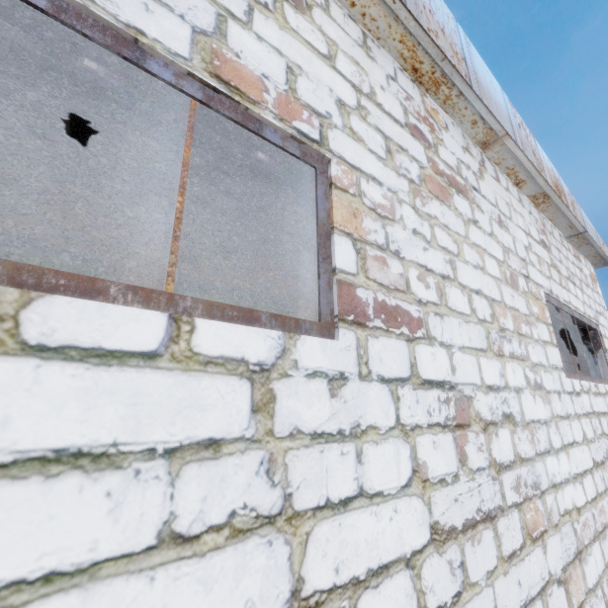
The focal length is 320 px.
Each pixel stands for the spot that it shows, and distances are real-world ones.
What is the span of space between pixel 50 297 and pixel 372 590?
1525 mm

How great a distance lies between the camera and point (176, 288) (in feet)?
28.3

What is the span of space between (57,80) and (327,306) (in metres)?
3.86

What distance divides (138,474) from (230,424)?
0.94 feet

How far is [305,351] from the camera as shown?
1.33 metres

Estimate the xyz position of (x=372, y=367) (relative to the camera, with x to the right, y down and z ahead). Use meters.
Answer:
(0.34, 0.31, 1.56)

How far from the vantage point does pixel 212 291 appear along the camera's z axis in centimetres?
921

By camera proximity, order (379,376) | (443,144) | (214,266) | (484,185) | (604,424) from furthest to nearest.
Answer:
(214,266) > (604,424) > (484,185) > (443,144) > (379,376)

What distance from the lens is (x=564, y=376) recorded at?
352 cm

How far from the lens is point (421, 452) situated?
1.63 metres

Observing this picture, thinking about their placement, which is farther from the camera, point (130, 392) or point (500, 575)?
point (500, 575)

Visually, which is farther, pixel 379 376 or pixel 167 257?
pixel 167 257

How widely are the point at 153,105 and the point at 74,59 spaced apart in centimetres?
30

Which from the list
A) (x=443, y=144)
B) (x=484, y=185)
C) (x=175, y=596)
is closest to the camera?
(x=175, y=596)

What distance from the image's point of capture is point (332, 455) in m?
1.28

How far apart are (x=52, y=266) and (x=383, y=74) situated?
803 cm

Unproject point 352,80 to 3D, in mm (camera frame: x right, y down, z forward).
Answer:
(337, -1552, 2205)

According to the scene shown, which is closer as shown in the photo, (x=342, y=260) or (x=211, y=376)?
(x=211, y=376)

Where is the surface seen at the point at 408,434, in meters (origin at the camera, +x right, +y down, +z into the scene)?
(0.53, 0.67, 1.60)

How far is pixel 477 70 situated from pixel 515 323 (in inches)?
106

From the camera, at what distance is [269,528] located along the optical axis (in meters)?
1.04

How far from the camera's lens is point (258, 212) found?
5347 millimetres

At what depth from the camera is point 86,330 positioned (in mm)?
877
